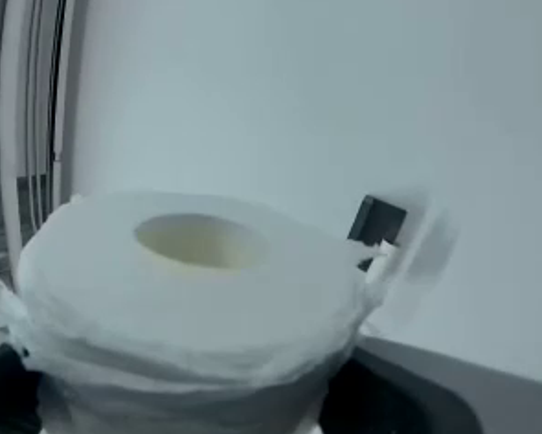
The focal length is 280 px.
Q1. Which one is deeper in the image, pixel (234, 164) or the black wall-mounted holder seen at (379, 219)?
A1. Pixel (234, 164) is more distant.

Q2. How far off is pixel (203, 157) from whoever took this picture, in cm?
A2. It's roughly 88.5 cm from the lens.

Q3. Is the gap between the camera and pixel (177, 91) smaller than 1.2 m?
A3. yes

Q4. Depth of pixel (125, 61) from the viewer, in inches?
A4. 37.3 in, roughly.

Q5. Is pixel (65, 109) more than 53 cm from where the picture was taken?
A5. yes

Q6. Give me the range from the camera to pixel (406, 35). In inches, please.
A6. Roughly 22.5 in.

